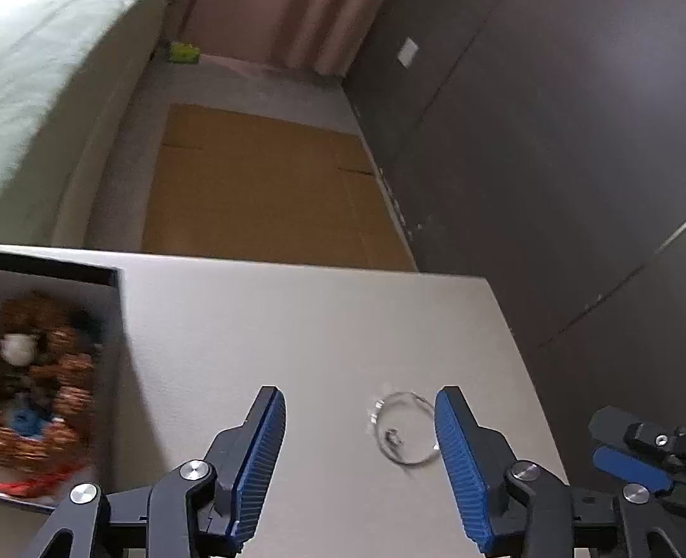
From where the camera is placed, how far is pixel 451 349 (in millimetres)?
300

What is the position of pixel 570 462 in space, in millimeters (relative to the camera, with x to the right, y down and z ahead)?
(410, 330, 562)

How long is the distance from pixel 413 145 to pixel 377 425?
39.33 inches

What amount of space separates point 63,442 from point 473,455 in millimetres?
159

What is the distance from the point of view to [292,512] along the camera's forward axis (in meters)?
0.185

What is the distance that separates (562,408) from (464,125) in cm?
69.4

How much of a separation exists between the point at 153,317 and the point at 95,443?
0.355 feet

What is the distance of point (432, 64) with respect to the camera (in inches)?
40.10

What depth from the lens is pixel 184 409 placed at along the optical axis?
0.196 m

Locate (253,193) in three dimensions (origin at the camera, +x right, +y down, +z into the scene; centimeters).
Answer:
(-23.1, -21.9, 97.0)

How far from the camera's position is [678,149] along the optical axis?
42.2 centimetres

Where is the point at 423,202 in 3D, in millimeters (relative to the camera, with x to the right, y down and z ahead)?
(219, -209, 1038)

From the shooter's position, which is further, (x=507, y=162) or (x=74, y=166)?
(x=507, y=162)

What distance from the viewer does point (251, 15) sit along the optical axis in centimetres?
118.9

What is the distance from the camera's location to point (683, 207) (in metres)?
0.423

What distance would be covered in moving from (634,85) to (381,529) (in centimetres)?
75.4

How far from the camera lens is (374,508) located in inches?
7.98

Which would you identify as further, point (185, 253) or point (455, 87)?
point (455, 87)

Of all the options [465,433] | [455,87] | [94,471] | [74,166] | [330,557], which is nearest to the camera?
[465,433]

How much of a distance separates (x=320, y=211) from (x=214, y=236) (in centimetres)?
30.2

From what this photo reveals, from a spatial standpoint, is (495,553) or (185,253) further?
(185,253)

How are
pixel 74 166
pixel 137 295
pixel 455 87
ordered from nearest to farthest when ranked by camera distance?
pixel 137 295, pixel 74 166, pixel 455 87

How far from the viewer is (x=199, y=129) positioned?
1.045m
